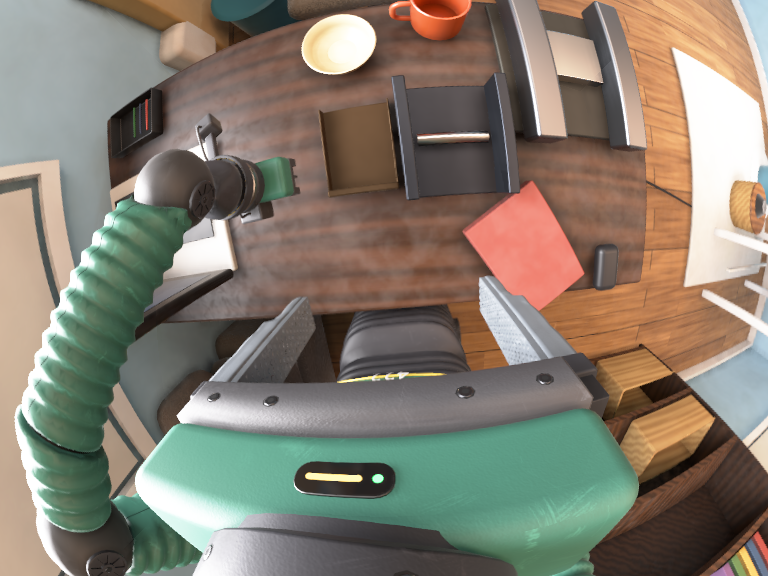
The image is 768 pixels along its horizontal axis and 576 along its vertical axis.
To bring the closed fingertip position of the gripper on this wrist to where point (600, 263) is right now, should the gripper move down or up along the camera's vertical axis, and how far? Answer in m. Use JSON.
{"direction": "up", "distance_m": 0.060}

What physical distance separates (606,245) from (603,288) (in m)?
0.090

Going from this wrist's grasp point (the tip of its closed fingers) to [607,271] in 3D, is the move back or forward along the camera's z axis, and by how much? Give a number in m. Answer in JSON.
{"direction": "forward", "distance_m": 0.288}

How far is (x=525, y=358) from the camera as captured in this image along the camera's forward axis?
0.326ft

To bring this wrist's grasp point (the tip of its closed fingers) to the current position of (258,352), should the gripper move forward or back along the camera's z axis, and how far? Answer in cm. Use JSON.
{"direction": "back", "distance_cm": 6.4}

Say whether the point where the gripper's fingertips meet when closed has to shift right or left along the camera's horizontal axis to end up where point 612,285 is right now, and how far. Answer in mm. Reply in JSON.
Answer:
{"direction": "right", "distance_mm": 476}

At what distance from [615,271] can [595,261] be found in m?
0.054

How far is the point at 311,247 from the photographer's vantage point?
539 millimetres

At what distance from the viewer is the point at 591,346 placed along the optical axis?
1.396 metres

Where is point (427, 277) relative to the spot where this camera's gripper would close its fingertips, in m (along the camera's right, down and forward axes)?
(0.075, -0.030, 0.358)

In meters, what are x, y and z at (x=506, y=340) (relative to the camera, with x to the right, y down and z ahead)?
(0.057, 0.025, 0.127)

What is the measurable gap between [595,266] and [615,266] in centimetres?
4.8

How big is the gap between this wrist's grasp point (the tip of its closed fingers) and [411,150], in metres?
0.300

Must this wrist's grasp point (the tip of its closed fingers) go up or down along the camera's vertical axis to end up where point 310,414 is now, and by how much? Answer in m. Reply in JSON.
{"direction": "down", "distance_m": 0.020}

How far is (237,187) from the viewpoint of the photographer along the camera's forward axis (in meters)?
0.234

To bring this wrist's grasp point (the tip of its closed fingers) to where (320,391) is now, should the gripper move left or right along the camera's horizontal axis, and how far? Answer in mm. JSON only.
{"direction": "left", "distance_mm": 23}

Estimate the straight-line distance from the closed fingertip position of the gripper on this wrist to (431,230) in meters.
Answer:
0.356

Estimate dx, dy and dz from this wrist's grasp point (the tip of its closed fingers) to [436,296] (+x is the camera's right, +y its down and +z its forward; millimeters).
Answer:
(95, 6, 369)

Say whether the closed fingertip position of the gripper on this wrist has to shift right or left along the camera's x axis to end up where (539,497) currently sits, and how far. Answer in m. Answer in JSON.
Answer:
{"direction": "right", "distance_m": 0.019}

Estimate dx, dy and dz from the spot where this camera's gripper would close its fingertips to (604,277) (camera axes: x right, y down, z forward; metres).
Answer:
(0.446, -0.032, 0.293)
